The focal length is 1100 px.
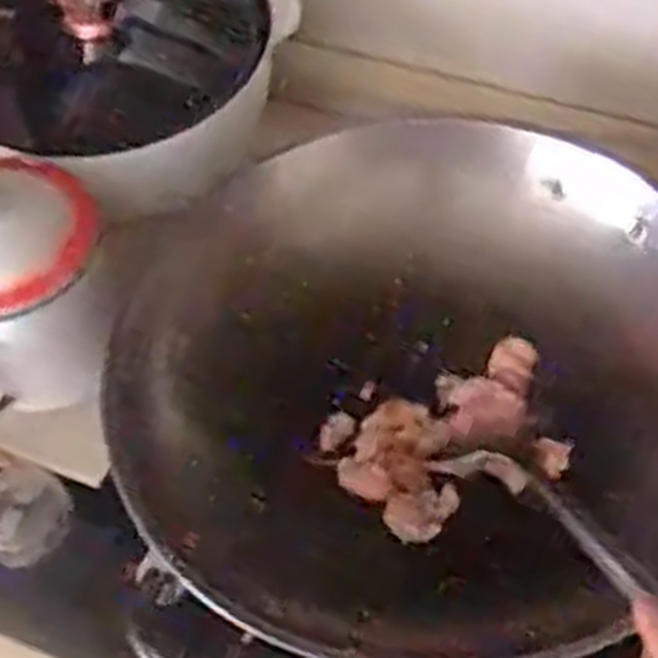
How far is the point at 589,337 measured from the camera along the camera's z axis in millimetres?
695

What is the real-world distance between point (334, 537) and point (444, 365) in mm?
138

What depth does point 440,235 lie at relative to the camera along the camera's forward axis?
0.701m

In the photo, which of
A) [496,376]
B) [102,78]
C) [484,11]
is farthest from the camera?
[484,11]

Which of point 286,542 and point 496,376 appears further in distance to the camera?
point 496,376

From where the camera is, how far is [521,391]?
0.702 meters

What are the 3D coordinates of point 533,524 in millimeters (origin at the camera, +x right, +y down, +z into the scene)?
(121, 115, 642)

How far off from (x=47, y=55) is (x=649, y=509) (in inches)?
20.03

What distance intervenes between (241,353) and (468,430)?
0.500 ft

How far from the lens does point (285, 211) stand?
0.694m

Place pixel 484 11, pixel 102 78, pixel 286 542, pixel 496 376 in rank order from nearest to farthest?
pixel 286 542 → pixel 496 376 → pixel 102 78 → pixel 484 11

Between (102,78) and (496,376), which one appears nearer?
(496,376)

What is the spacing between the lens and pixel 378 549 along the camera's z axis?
64.2 centimetres

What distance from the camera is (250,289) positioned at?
0.694 meters

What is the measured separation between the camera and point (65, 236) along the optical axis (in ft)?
2.126

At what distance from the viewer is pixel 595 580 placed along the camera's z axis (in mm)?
606

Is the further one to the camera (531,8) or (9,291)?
(531,8)

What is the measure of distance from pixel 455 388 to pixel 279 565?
166mm

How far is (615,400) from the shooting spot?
2.258 feet

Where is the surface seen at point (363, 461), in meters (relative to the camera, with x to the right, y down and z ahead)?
(0.022, 0.082, 0.682)

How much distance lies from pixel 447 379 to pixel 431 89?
27.0cm

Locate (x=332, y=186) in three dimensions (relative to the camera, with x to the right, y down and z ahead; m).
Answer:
(0.003, -0.089, 0.694)

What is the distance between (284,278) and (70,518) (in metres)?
0.218
